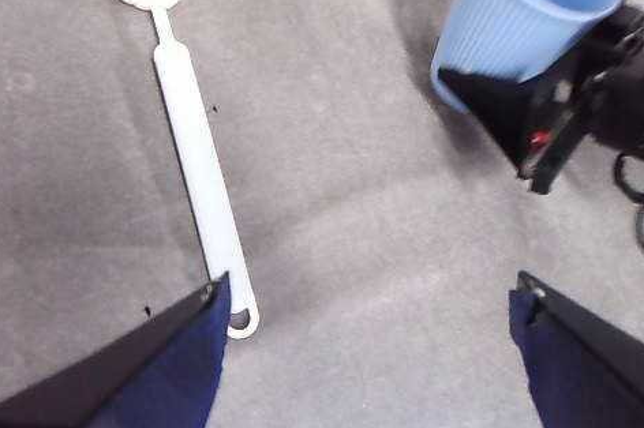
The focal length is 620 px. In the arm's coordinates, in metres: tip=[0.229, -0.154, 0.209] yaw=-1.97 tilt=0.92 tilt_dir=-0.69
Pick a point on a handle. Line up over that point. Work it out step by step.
Handle: at (201, 168)
Spot straight below the gripper: (225, 420)
Offset right in the picture ≈ -0.029 m
Offset up in the picture ≈ 0.120 m
Picture right, in the arm's axes = (cos(yaw), sin(yaw)) = (cos(-1.97), sin(-1.97)) = (-0.389, -0.921)
Picture up, in the arm's axes = (-sin(yaw), cos(yaw)) = (0.921, -0.389)
Move = offset right * picture right + offset up * picture up = -0.029 * (-0.389, -0.921) + 0.120 * (0.921, -0.389) = (0.122, -0.020) m
Goal = tip + move = (0.229, -0.154) + (0.122, -0.020) = (0.351, -0.174) m
Distance to move = sqrt(0.122^2 + (-0.020)^2) = 0.124 m
Lined up before the move (within 0.02 m)? 0.124 >= 0.02, so no
